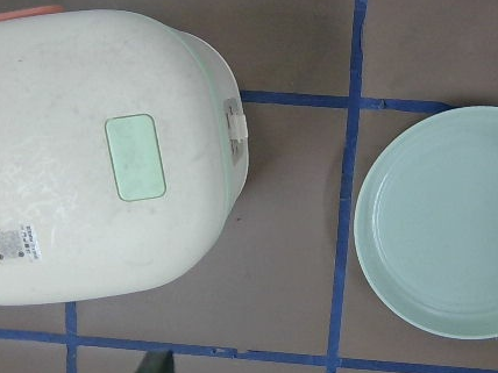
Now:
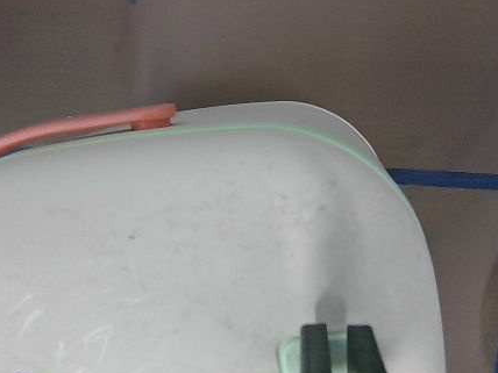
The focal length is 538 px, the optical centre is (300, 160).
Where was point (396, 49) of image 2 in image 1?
[254, 2]
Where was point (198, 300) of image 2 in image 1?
[58, 97]
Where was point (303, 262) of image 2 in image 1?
[115, 73]
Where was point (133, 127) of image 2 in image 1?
[35, 16]
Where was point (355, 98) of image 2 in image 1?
[226, 38]
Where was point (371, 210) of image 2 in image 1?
[157, 48]
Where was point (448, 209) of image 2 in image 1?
[296, 122]
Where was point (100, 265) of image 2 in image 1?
[4, 77]
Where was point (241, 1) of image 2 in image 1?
out of view
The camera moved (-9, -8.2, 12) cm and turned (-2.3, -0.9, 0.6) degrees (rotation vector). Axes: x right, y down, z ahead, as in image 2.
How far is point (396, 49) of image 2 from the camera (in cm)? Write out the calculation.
Same point in image 1: (254, 2)
Lens distortion: small
Without the rotation = (254, 2) rotated by (2.3, 0.9, -0.6) degrees = (260, -21)
Shift in x = 260 - 396 = -136 px
Pixels from centre = 260 - 300 = -40 px
Depth = (focal length · move right - pixels from centre · move ahead) / shift = (538 · (-9) - (-40) · 12) / (-136) = (-4842 - (-480)) / (-136) = -4362 / (-136) = 32.1 cm
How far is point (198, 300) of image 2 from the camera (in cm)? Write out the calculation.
Same point in image 1: (58, 97)
Lens distortion: small
Without the rotation = (58, 97) rotated by (2.3, 0.9, -0.6) degrees = (66, 78)
Shift in y = 78 - 300 = -222 px
Pixels from centre = 78 - 160 = -82 px
Depth = (focal length · move down - pixels from centre · move ahead) / shift = (538 · (-8.2) - (-82) · 12) / (-222) = (-4411.6 - (-984)) / (-222) = -3427.6 / (-222) = 15.4 cm
